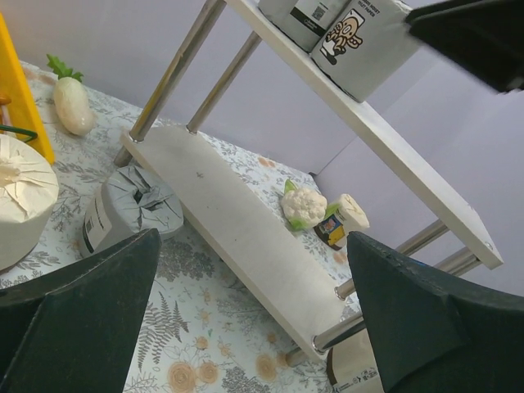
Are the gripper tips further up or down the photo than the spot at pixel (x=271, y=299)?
up
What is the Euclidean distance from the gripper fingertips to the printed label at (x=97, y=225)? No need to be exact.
0.32 m
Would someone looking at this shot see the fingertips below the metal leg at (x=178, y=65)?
yes
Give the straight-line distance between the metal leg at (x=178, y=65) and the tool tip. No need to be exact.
0.40 m
